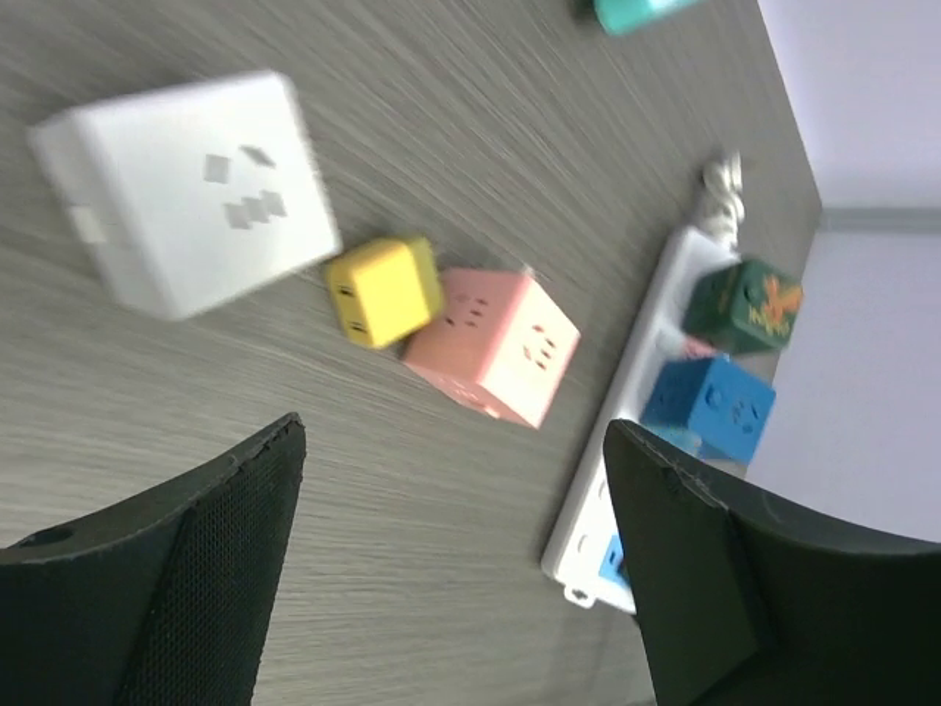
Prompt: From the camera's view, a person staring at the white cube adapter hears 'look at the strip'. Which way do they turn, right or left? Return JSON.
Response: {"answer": "right"}

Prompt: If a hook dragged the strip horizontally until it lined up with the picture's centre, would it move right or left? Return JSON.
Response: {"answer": "left"}

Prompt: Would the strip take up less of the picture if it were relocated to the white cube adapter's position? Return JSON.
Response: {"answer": "no"}

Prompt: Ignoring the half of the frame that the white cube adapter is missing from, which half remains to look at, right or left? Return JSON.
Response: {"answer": "left"}

